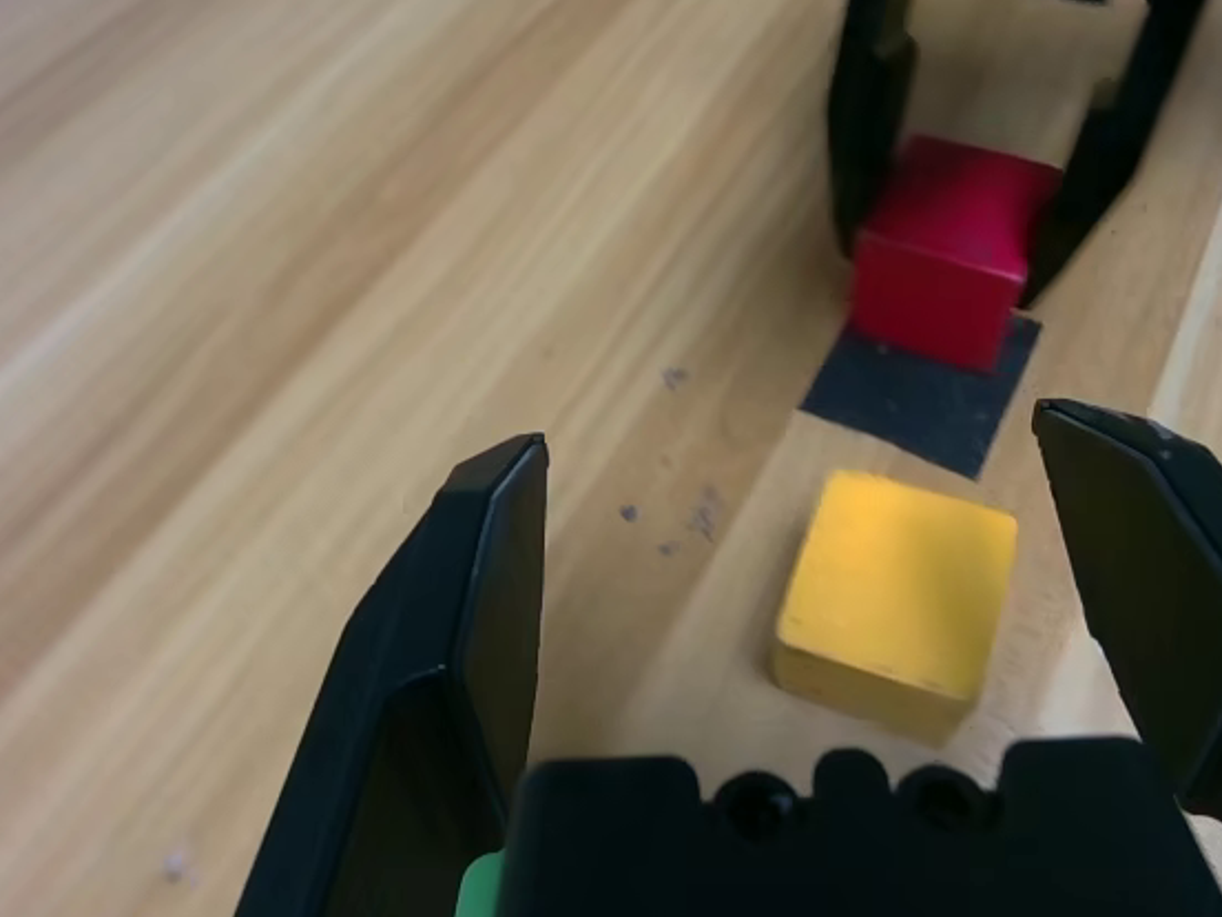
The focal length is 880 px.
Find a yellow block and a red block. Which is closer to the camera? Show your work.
Yellow block: pixel (891, 612), depth ≈ 16.2 cm
Red block: pixel (939, 251), depth ≈ 20.5 cm
Depths: 16.2 < 20.5
Answer: yellow block
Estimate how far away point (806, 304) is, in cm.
25.0
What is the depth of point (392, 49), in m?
0.331
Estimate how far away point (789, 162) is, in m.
0.280
